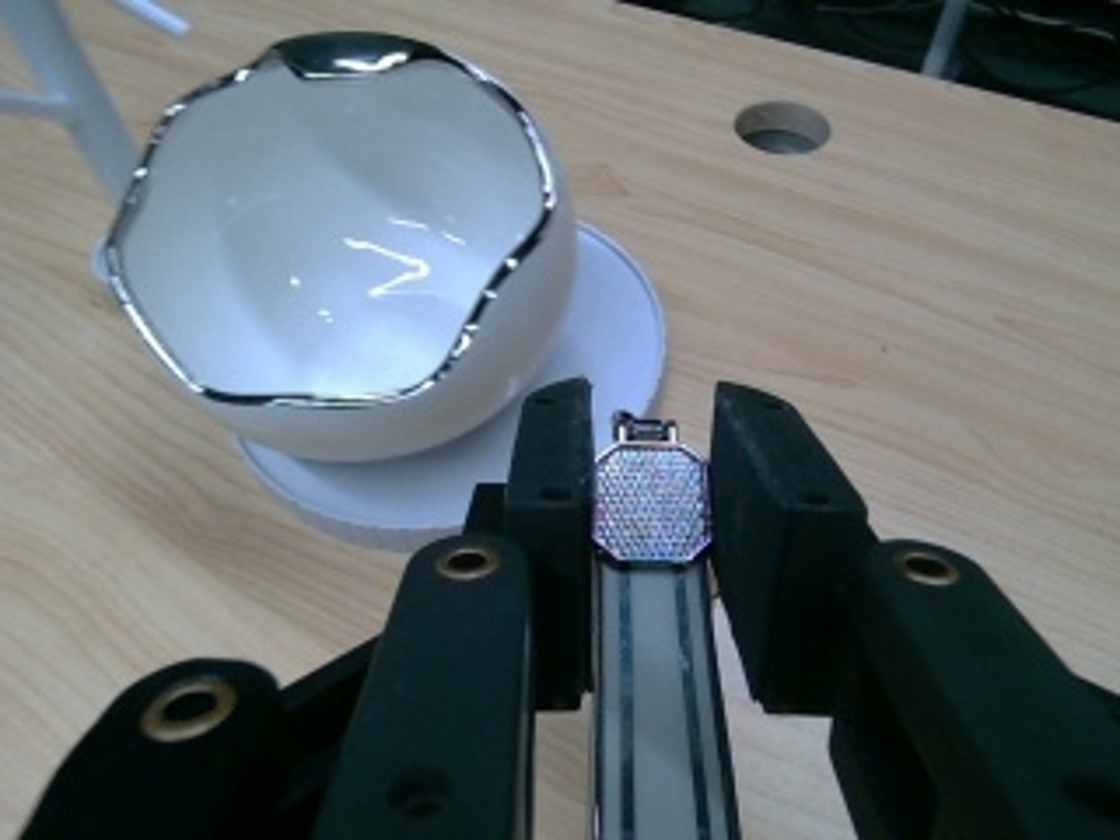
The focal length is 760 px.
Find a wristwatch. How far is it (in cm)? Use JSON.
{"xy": [652, 509], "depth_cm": 10.1}
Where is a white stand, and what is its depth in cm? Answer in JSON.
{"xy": [621, 330], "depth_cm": 29.2}
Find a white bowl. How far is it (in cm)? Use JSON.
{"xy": [341, 278], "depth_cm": 27.9}
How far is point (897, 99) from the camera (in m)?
0.405
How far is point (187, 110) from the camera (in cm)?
23.1
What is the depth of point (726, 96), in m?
0.412
